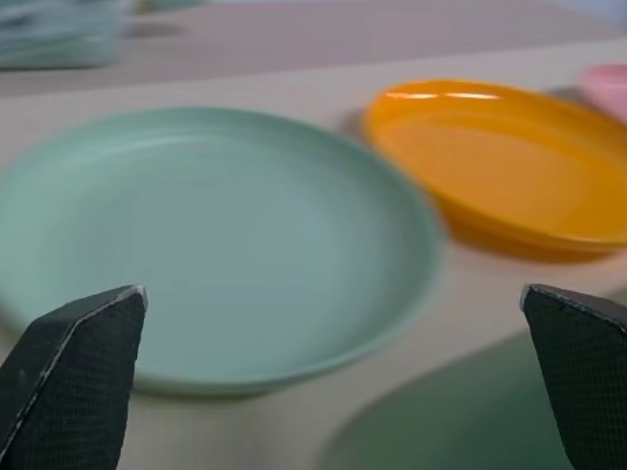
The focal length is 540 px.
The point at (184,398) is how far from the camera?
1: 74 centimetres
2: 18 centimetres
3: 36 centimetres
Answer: 2
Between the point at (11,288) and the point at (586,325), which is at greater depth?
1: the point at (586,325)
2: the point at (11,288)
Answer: 2
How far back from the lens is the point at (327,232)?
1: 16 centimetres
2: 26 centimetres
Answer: 2
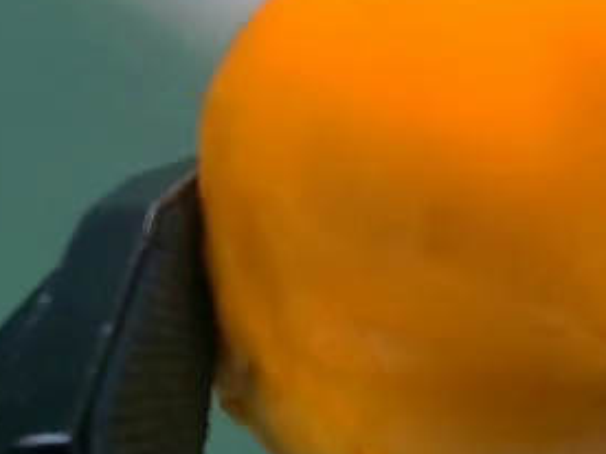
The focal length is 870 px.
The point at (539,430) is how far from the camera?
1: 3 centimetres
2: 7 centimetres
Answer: 2
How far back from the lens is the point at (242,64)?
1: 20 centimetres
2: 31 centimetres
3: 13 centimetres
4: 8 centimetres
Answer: 4
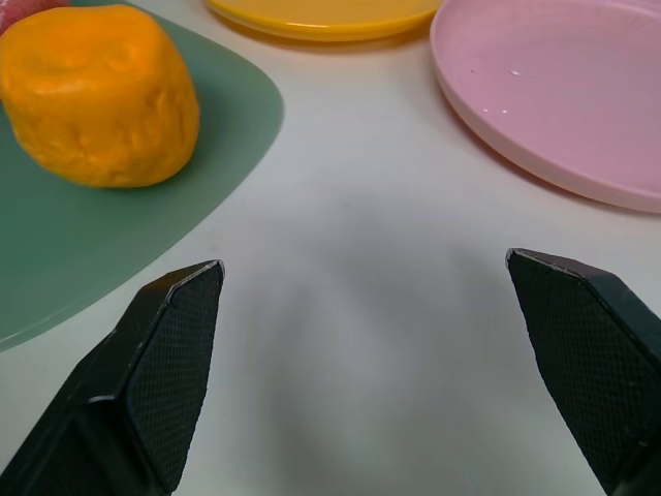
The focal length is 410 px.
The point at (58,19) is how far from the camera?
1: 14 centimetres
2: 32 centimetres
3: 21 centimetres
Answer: 1
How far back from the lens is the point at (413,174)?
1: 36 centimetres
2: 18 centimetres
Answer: 2
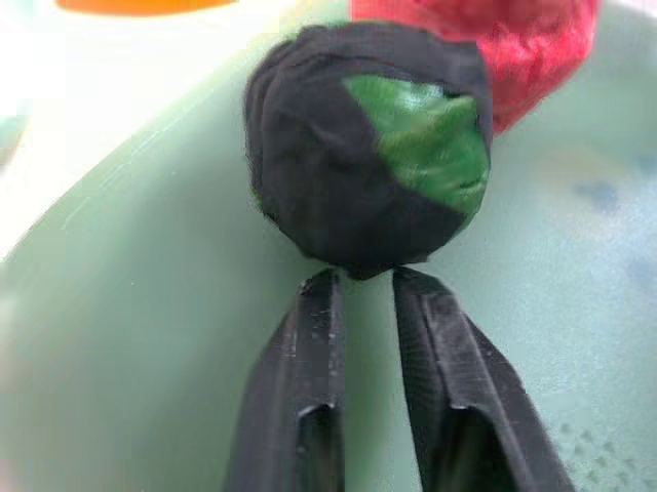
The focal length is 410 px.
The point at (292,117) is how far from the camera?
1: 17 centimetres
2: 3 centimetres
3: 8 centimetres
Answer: 3
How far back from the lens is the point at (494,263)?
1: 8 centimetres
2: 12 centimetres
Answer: 2
